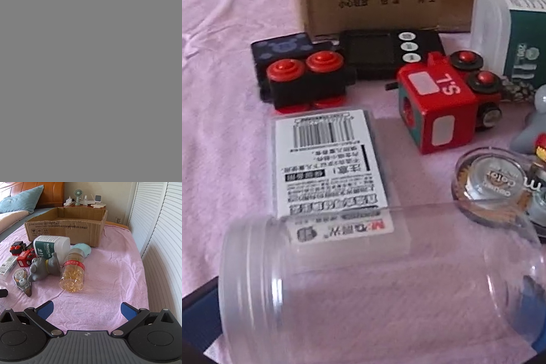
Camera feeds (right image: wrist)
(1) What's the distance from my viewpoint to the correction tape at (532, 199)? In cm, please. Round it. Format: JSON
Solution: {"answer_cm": 17}
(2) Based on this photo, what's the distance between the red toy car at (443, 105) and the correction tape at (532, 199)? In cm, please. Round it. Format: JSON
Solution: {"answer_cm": 6}
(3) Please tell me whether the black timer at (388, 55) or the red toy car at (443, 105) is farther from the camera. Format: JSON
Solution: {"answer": "black timer"}
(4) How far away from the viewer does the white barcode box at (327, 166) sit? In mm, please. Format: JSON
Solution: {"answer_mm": 183}
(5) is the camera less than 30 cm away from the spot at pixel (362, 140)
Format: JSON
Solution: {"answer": true}
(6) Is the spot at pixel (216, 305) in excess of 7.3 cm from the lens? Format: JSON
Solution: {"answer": true}
